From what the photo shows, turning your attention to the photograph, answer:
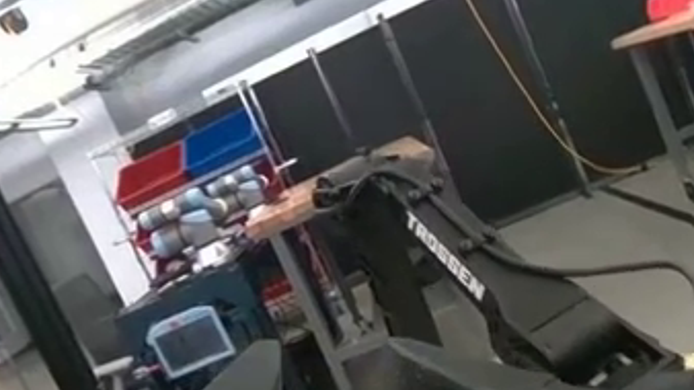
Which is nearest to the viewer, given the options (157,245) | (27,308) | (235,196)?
(27,308)

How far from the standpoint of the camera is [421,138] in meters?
4.82

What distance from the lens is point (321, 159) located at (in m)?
4.85

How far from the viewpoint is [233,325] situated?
2.58 metres

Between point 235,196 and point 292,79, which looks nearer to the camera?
point 235,196

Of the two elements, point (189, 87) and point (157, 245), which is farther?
point (189, 87)

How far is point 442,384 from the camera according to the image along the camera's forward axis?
0.09m

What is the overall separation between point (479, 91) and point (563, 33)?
0.64 meters

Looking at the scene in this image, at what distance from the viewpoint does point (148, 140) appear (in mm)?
4941

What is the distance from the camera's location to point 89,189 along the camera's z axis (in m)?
5.04

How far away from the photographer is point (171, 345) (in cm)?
254.1

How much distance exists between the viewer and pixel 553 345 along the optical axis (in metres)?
0.45

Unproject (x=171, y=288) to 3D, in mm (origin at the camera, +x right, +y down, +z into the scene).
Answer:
(-693, 367, 2534)

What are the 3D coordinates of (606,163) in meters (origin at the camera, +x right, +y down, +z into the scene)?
(1.759, -0.204, 4.823)

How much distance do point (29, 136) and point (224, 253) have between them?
3255 mm

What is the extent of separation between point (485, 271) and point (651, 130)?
4.73 meters

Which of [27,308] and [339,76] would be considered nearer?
[27,308]

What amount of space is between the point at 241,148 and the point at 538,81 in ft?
7.04

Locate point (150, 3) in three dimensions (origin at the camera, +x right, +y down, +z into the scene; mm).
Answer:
(-1512, -1466, 5068)

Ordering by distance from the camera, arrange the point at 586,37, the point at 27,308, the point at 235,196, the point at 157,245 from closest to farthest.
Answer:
1. the point at 27,308
2. the point at 157,245
3. the point at 235,196
4. the point at 586,37

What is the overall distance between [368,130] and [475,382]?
476.9 cm

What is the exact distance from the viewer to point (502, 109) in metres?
4.81

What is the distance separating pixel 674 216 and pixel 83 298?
10.110 feet
